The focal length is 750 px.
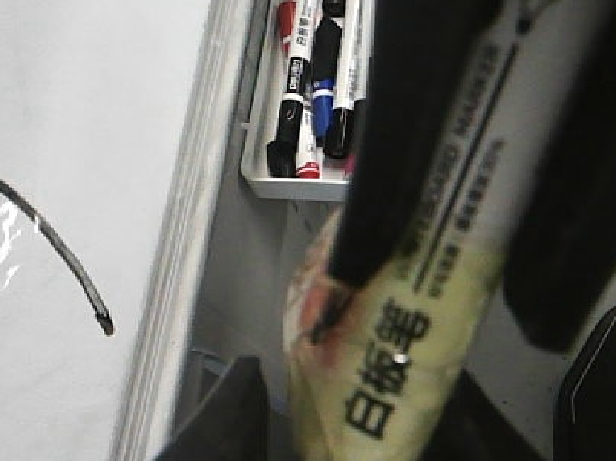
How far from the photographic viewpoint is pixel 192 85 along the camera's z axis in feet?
1.04

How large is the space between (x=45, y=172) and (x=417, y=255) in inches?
9.12

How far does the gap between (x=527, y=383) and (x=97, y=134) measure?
945 mm

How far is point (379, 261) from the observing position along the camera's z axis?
66 millimetres

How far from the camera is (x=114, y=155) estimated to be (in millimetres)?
288

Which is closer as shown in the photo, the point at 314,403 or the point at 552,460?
the point at 314,403

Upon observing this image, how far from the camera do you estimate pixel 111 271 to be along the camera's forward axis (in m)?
0.28

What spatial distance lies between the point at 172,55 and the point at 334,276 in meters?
0.26

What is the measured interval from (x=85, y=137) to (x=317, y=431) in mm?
233

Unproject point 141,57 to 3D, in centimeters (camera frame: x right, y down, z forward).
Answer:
(-6.7, -7.0, 30.6)

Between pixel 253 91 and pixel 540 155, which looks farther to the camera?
pixel 253 91

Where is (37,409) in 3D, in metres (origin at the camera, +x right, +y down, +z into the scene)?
(-0.086, 0.057, 0.251)

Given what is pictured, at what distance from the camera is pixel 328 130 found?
47.3cm

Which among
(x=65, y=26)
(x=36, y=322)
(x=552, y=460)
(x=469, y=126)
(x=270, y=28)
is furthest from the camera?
(x=552, y=460)

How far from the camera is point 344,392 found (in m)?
0.07

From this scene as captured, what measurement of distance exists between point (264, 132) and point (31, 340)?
258mm

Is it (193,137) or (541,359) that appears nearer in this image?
(193,137)

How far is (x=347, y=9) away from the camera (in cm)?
51.5

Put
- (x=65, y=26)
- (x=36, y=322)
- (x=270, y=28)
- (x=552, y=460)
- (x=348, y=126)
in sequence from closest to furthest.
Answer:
(x=36, y=322), (x=65, y=26), (x=348, y=126), (x=270, y=28), (x=552, y=460)

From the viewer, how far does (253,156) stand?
1.563ft

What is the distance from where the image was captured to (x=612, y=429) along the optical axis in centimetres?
94.1

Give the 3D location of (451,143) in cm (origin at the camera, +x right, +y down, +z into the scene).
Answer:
(1.2, -0.7, 6.1)
